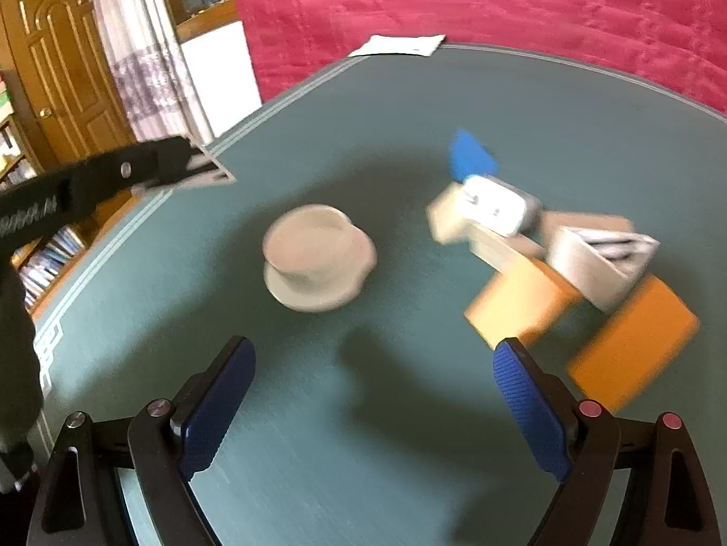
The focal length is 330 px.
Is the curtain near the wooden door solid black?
No, the curtain is whitish with a purplish-grey patterned band.
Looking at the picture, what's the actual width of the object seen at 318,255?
6.2 centimeters.
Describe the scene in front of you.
Your two gripper fingers with blue pads are open over a dark green-blue surface that holds a pale cup-like object on the left and a cluster of blocks and other small items on the right. Another dark mechanical arm reaches in from the left. Behind the surface are a red fabric backdrop, a wooden door, a curtain and shelves of books.
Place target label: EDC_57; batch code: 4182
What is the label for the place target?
EDC_57
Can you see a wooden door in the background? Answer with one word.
Yes
